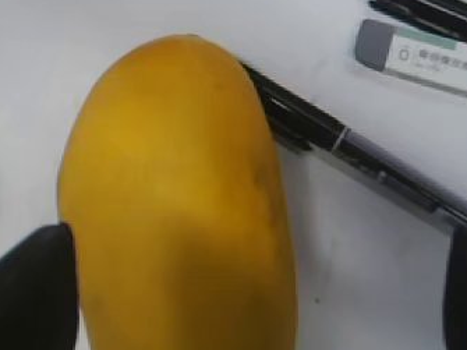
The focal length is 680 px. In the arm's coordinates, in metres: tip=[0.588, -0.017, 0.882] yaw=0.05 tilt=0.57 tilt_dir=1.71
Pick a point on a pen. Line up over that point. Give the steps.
Pen: at (410, 186)
Spot straight below the gripper: (270, 264)
Error right in the image ~ 0.046 m
Error up in the image ~ 0.026 m
Image right, in the arm's axes = (cos(yaw), sin(yaw)) = (cos(0.05), sin(0.05)) = (0.999, 0.050)
Image up, in the arm's axes = (-sin(yaw), cos(yaw)) = (-0.050, 0.999)
Move = error right * image right + error up * image up = 0.046 * (0.999, 0.050) + 0.026 * (-0.050, 0.999) = (0.045, 0.028) m
Goal = tip + move = (0.588, -0.017) + (0.045, 0.028) = (0.633, 0.011) m
Length of the move = sqrt(0.045**2 + 0.028**2) = 0.053 m
Lined up before the move (within 0.02 m)? 0.053 >= 0.02, so no
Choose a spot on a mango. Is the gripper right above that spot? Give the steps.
Mango: at (180, 243)
Spot straight below the gripper: (270, 264)
Error right in the image ~ -0.018 m
Error up in the image ~ 0.008 m
Image right, in the arm's axes = (cos(yaw), sin(yaw)) = (cos(0.05), sin(0.05)) = (0.999, 0.050)
Image up, in the arm's axes = (-sin(yaw), cos(yaw)) = (-0.050, 0.999)
Move = error right * image right + error up * image up = -0.018 * (0.999, 0.050) + 0.008 * (-0.050, 0.999) = (-0.018, 0.007) m
Goal = tip + move = (0.588, -0.017) + (-0.018, 0.007) = (0.570, -0.010) m
Length of the move = sqrt((-0.018)**2 + 0.007**2) = 0.019 m
Lined up (within 0.02 m)? 0.019 < 0.02, so yes
